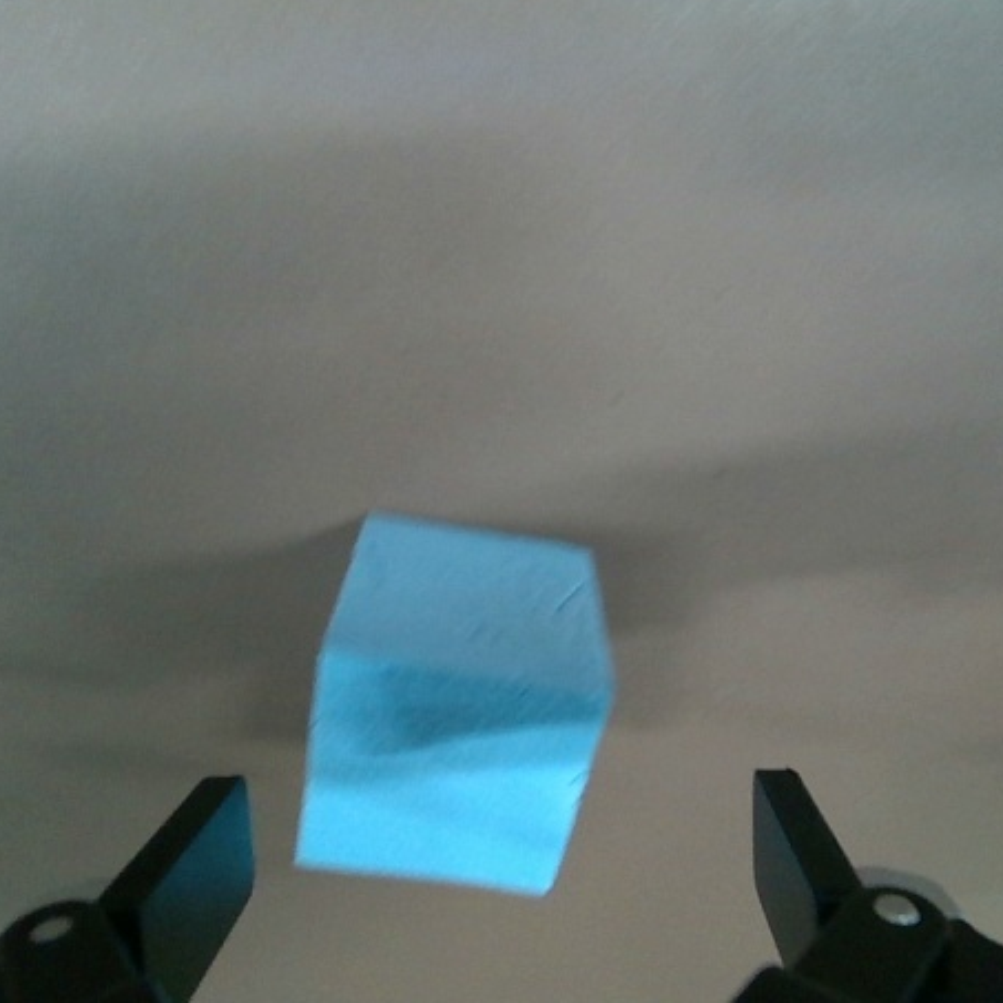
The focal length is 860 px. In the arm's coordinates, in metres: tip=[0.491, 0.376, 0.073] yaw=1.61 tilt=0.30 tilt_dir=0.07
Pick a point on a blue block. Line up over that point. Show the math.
Blue block: at (461, 705)
Spot straight below the gripper: (503, 770)
Gap right in the image: about -0.007 m
Gap up in the image: about 0.015 m
Image right, in the arm's axes = (cos(yaw), sin(yaw)) = (cos(1.61), sin(1.61)) = (-0.039, 0.999)
Image up, in the arm's axes = (-sin(yaw), cos(yaw)) = (-0.999, -0.039)
Move = gap right * image right + gap up * image up = -0.007 * (-0.039, 0.999) + 0.015 * (-0.999, -0.039) = (-0.015, -0.008) m
New position = tip + move = (0.491, 0.376) + (-0.015, -0.008) = (0.476, 0.368) m
Length of the move = sqrt((-0.015)^2 + (-0.008)^2) = 0.017 m
Already lined up (within 0.02 m)? 0.017 < 0.02, so yes
